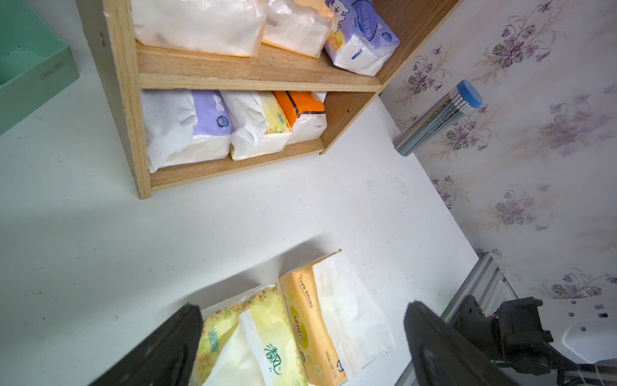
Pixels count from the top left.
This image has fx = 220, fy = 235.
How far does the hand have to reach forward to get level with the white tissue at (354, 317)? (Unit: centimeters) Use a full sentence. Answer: The axial distance from the jaws to the white tissue at (354, 317) is 11.3 centimeters.
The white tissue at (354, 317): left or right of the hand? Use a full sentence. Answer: In the photo, the white tissue at (354, 317) is found to the right of the gripper.
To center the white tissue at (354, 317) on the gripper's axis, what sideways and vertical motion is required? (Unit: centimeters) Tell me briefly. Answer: Shift 6.3 centimeters to the right and 16.8 centimeters down.
